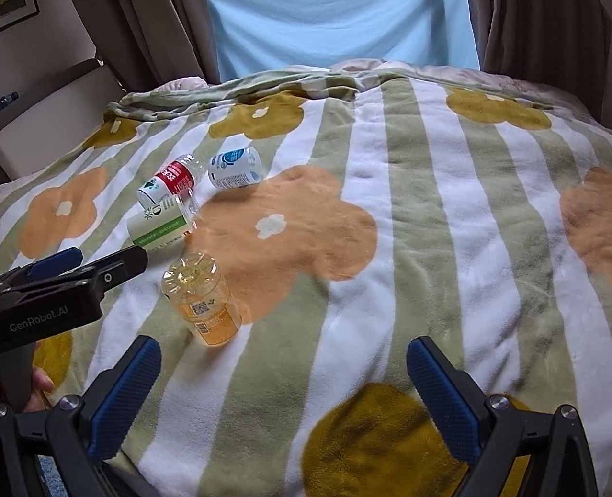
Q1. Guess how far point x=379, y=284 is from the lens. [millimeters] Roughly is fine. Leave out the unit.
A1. 288

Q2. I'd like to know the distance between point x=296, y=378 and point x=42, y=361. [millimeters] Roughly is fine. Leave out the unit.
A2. 358

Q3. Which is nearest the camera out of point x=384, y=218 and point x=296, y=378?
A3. point x=296, y=378

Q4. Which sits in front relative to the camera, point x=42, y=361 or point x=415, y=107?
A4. point x=42, y=361

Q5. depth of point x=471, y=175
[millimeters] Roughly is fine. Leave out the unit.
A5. 381

